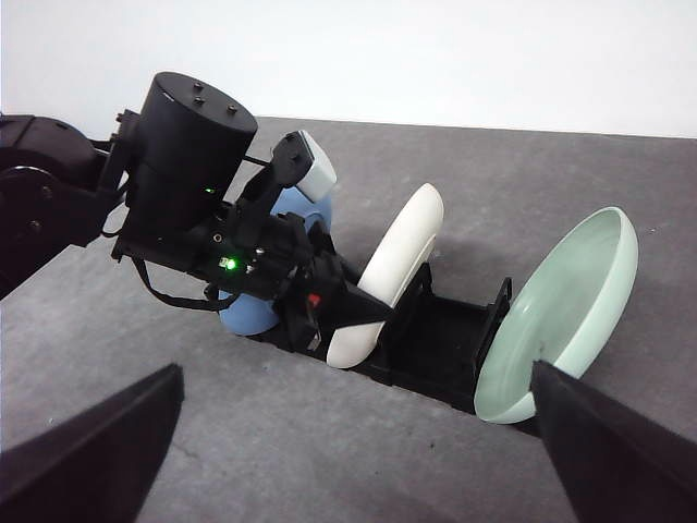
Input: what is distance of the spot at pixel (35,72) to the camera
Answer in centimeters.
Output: Approximately 150cm.
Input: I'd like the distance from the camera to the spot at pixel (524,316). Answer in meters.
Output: Approximately 0.49m.
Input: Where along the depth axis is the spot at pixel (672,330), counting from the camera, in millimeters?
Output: Approximately 464mm.
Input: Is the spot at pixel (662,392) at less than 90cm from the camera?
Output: Yes.
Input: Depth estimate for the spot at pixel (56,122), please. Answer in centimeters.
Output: Approximately 31cm.
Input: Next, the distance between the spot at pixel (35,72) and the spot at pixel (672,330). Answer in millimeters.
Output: Approximately 1763mm.
